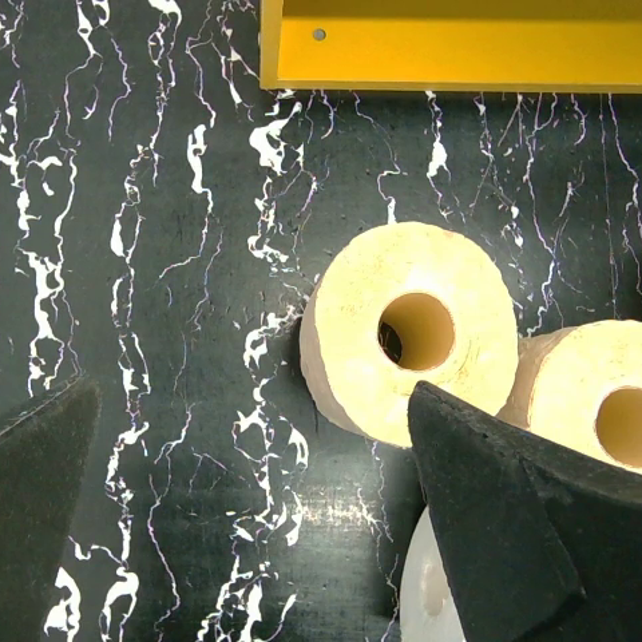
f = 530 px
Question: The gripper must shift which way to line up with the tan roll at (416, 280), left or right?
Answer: right

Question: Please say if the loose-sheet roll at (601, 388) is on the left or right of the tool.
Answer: right

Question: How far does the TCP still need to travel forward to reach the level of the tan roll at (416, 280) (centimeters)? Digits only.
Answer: 10.7

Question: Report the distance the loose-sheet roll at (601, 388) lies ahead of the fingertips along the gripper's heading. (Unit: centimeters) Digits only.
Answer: 6.3

